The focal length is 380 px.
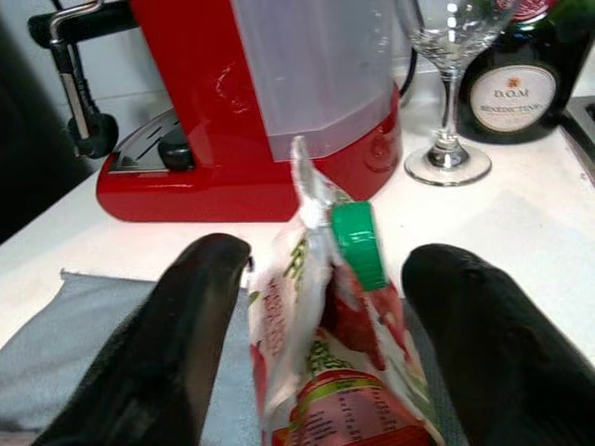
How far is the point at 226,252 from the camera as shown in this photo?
3.58 inches

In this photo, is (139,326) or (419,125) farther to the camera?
(419,125)

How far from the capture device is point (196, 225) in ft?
1.016

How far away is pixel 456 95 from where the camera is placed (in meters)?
0.269

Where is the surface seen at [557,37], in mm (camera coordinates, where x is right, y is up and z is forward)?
(179, 122, 255)

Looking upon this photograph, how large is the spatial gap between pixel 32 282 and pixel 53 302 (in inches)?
1.78

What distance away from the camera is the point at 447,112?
0.931 ft

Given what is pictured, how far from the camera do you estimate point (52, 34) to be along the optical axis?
0.273 m

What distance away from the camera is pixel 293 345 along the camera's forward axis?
9.9 cm

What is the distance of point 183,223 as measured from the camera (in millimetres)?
316

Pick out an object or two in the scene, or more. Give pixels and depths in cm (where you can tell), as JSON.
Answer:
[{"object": "wine glass", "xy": [446, 84]}, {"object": "dark bottle", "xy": [511, 84], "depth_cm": 27.5}, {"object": "spouted pouch", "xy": [339, 363]}]

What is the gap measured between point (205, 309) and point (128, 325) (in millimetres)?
14

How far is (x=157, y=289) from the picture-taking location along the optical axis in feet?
0.236

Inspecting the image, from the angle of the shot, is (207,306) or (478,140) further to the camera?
(478,140)

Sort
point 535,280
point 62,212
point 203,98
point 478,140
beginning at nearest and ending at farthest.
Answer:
point 535,280 < point 203,98 < point 478,140 < point 62,212

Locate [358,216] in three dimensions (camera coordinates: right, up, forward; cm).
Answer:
(1.6, 0.0, 9.5)

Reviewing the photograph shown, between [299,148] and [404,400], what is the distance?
8.1 cm

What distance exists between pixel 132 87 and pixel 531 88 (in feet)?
1.541
